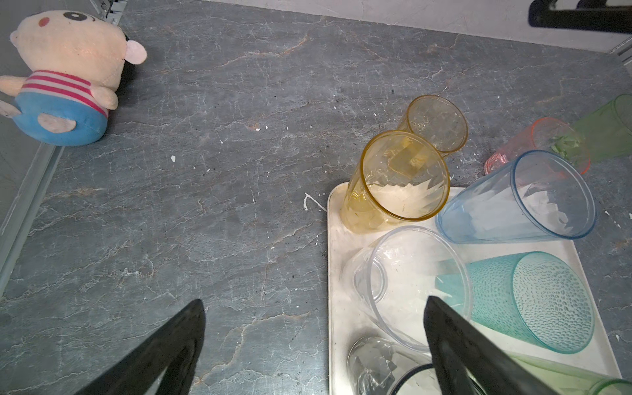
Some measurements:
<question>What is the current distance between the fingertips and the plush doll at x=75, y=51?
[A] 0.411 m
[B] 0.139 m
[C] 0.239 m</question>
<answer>[A] 0.411 m</answer>
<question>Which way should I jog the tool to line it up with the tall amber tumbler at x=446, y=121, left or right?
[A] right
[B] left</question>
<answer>[A] right</answer>
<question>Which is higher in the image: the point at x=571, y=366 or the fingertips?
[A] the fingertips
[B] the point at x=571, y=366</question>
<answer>[A] the fingertips</answer>
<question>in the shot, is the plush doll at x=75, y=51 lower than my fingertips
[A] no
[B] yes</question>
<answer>[A] no</answer>
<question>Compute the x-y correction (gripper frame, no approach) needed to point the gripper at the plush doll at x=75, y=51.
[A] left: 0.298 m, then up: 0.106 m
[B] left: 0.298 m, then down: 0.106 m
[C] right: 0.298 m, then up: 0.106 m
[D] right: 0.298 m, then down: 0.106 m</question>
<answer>[A] left: 0.298 m, then up: 0.106 m</answer>
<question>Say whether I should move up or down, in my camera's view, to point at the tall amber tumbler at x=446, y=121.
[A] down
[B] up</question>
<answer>[B] up</answer>
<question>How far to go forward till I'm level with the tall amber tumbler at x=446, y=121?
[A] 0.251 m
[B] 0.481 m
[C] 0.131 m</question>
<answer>[A] 0.251 m</answer>
